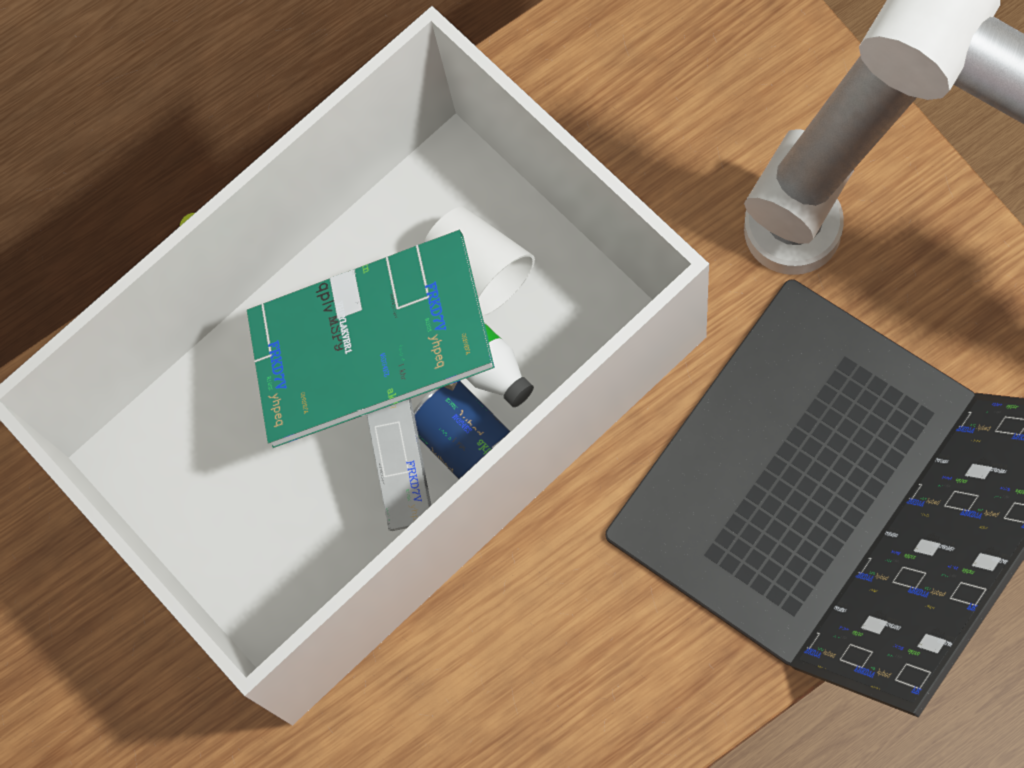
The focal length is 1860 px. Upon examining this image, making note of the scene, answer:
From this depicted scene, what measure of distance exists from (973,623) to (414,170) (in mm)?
803

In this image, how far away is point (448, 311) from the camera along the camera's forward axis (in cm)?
185.7

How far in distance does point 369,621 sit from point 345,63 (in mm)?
1124

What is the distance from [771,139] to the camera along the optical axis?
2067 millimetres

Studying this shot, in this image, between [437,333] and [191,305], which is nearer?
[437,333]

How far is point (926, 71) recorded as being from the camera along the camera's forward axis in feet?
4.818

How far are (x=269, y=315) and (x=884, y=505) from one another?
0.666 m

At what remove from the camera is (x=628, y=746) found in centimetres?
188.2

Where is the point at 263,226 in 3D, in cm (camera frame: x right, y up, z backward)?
(-26.2, 16.6, -196.2)

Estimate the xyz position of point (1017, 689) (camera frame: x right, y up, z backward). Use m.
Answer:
(0.713, -0.431, -2.623)

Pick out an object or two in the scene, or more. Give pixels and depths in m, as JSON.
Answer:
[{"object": "can", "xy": [457, 427], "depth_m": 1.919}, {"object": "cup", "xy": [488, 257], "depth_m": 1.958}]

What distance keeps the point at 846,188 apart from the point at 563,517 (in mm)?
481

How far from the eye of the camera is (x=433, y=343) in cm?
184.6

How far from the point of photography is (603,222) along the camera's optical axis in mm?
1946

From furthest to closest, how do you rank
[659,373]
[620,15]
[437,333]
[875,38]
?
[620,15], [659,373], [437,333], [875,38]

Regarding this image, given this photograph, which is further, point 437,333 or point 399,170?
point 399,170

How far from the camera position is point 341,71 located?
2724 mm

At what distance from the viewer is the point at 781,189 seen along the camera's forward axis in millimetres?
1877
